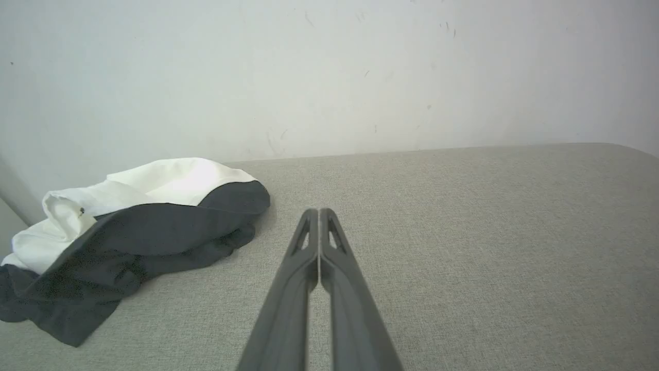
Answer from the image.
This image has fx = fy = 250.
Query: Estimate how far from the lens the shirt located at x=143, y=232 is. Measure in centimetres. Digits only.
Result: 23.5
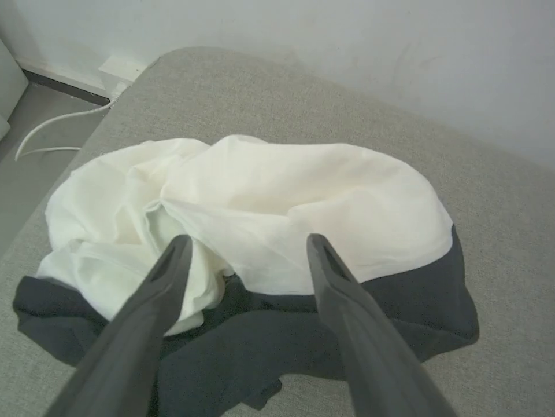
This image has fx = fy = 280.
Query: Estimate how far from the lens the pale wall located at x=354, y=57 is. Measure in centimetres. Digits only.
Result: 41.2
